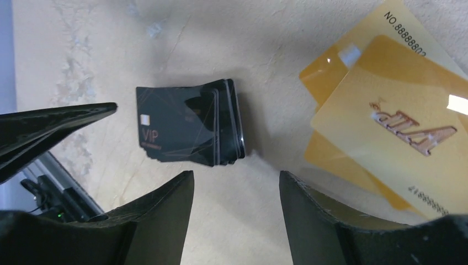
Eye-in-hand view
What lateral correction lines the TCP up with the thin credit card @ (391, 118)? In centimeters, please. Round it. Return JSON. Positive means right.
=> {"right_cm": 7}
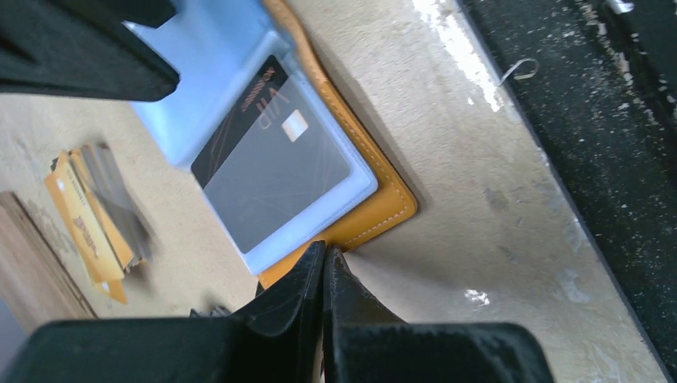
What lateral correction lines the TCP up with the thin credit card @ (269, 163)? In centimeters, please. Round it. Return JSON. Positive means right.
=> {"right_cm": -2}
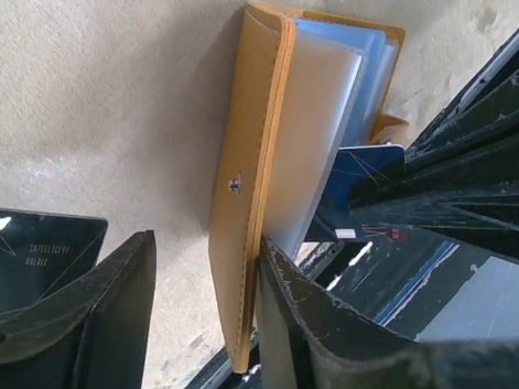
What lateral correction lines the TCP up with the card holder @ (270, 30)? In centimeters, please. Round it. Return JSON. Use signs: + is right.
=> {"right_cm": 2}
